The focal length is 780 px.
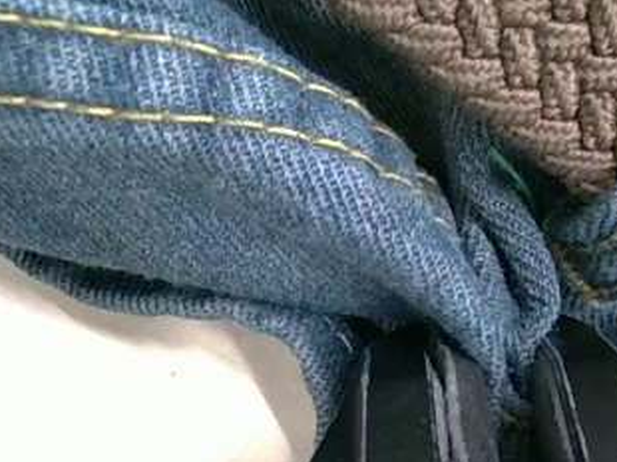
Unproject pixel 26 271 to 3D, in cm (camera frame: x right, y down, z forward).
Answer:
(-3.2, 0.5, 9.4)

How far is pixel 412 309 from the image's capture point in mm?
81

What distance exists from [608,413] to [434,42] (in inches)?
1.48

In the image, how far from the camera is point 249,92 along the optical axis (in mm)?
72

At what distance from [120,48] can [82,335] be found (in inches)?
1.63

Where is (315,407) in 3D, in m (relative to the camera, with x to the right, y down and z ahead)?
(0.001, 0.020, 0.090)

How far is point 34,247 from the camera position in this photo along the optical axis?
3.53 inches

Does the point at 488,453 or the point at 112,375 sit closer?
the point at 488,453

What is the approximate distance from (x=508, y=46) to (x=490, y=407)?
0.111ft

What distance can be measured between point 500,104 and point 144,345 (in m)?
0.05

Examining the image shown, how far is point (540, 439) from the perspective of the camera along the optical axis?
7.2cm

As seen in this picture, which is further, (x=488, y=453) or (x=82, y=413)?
(x=82, y=413)

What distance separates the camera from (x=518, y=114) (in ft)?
0.24

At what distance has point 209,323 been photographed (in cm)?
9.8

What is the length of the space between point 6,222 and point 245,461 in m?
0.04

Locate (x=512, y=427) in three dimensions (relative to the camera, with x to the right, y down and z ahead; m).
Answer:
(0.021, 0.020, 0.076)

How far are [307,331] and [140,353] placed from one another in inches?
0.92

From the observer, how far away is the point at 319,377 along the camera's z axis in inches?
3.42

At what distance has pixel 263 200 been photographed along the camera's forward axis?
0.241 ft

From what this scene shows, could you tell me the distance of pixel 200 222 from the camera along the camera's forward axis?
7.9 centimetres
